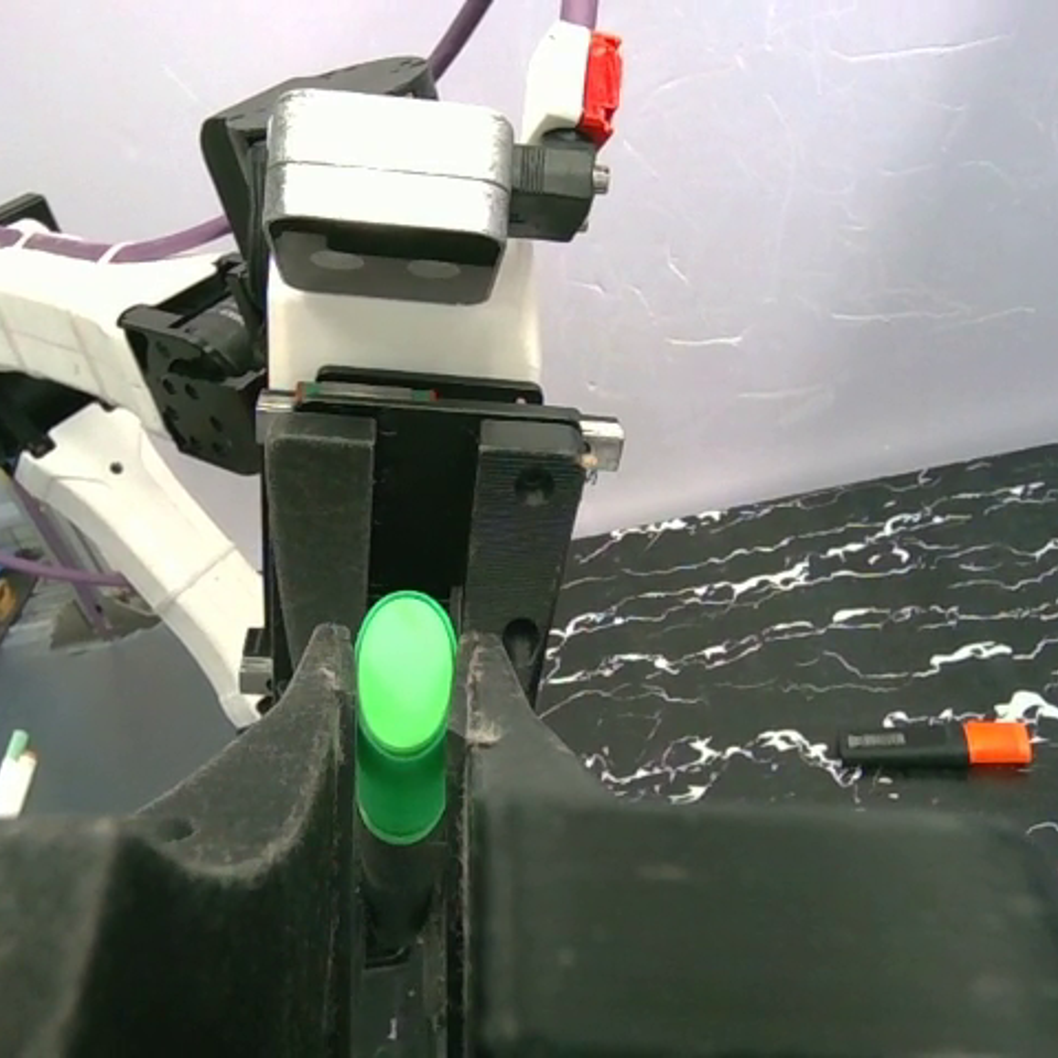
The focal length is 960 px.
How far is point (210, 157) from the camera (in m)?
0.265
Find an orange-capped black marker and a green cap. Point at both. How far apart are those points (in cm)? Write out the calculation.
Orange-capped black marker: at (975, 743), depth ≈ 57.0 cm
Green cap: at (408, 640), depth ≈ 12.8 cm
Gap in the image plane ≈ 33.1 cm
Depth gap = 57.0 - 12.8 = 44.2 cm
Total distance = √(gap in the image plane² + depth gap²) = √(33.1² + 44.2²) = 55.2 cm
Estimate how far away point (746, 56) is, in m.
0.631
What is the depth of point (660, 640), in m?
0.712
